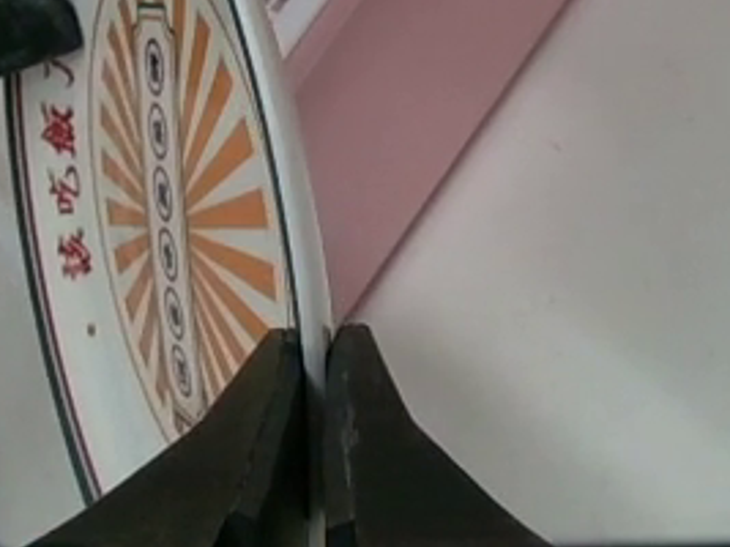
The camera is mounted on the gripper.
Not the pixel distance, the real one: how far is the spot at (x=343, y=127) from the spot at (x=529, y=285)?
About 11.2 centimetres apart.

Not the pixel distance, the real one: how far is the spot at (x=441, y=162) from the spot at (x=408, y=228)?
About 3.9 centimetres apart.

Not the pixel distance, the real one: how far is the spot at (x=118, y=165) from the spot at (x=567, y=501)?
About 27.6 centimetres apart.

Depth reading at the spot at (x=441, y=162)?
54.6 centimetres from the camera.

